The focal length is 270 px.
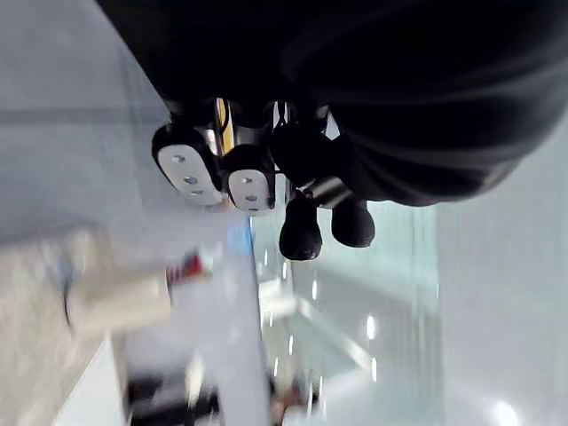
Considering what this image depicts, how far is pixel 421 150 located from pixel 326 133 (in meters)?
0.047

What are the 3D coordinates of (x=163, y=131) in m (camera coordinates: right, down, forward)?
(-0.044, -0.030, 0.091)

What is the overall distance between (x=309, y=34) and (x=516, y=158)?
1.82 inches

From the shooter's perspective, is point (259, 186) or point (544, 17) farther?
point (259, 186)

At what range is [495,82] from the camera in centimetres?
4.2

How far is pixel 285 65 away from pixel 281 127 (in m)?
0.040

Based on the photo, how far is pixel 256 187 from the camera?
0.104m

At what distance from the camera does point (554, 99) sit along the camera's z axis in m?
0.044

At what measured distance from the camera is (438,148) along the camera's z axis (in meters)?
0.053

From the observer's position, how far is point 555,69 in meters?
0.039

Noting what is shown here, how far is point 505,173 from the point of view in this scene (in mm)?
57

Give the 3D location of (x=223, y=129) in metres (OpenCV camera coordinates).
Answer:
(-0.026, -0.035, 0.102)

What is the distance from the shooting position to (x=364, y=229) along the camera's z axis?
11.1cm

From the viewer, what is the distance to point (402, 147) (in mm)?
56

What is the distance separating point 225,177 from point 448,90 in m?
0.076

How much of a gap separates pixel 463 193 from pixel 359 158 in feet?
0.084

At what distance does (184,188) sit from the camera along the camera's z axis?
11.3cm

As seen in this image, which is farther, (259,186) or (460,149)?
(259,186)

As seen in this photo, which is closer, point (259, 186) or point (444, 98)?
point (444, 98)

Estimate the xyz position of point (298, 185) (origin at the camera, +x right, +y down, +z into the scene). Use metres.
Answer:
(0.002, -0.012, 0.095)
